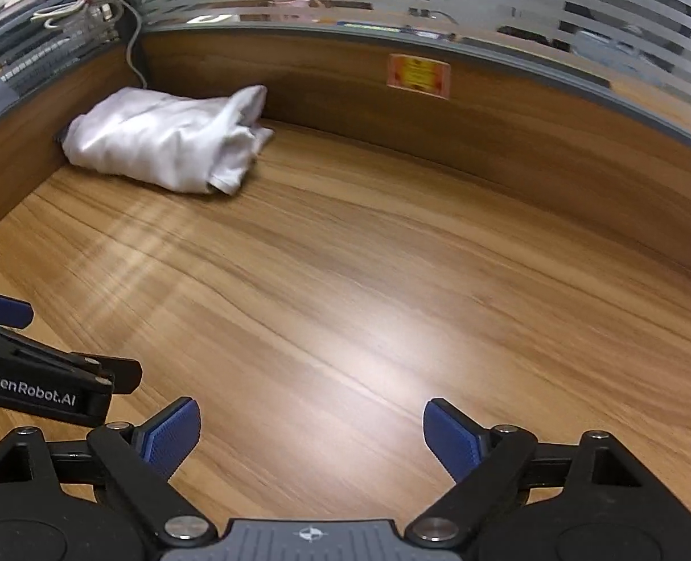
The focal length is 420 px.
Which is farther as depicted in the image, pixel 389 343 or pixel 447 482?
pixel 389 343

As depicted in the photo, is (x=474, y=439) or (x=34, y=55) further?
(x=34, y=55)

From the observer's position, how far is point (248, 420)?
27.9 cm

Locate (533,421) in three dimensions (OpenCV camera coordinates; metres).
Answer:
(0.138, 0.099, 0.269)

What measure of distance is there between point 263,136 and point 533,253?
348 mm

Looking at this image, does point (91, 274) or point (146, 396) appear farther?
point (91, 274)

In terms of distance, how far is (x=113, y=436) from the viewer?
0.263 ft

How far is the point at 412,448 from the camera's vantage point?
0.845 ft

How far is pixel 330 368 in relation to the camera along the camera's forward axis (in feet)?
0.98

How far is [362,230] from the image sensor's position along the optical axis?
0.40 meters

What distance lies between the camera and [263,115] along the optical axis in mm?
549

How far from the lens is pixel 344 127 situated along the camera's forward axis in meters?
0.49

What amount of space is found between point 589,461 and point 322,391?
0.753 feet

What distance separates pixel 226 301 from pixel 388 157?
249mm

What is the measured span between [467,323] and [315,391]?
5.15 inches

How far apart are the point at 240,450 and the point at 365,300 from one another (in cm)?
15.3

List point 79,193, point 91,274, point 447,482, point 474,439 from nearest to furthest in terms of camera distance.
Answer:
1. point 474,439
2. point 447,482
3. point 91,274
4. point 79,193

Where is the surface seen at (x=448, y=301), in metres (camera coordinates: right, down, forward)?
(0.084, 0.017, 0.336)

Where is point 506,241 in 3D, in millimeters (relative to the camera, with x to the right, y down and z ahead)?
(154, -38, 378)

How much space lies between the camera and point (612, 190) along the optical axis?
13.77 inches

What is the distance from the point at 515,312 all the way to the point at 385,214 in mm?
158

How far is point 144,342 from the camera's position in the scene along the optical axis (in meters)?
0.33

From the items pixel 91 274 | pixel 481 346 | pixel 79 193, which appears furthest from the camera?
pixel 79 193
